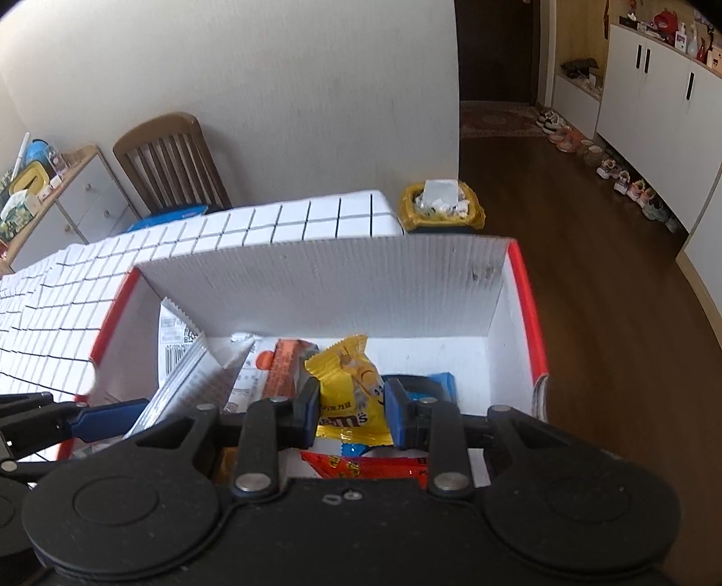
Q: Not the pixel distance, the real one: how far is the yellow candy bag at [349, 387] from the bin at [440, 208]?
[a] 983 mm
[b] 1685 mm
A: [a] 983 mm
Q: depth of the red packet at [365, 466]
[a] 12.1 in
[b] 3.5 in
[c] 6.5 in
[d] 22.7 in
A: [c] 6.5 in
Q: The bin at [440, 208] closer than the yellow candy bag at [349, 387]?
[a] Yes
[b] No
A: [b] No
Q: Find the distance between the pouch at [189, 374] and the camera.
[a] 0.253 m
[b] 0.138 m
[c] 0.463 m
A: [b] 0.138 m
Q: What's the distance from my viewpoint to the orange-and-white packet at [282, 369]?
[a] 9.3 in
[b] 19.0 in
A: [a] 9.3 in
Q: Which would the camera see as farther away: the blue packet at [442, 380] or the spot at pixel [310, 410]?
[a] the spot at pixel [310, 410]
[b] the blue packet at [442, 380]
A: [b] the blue packet at [442, 380]
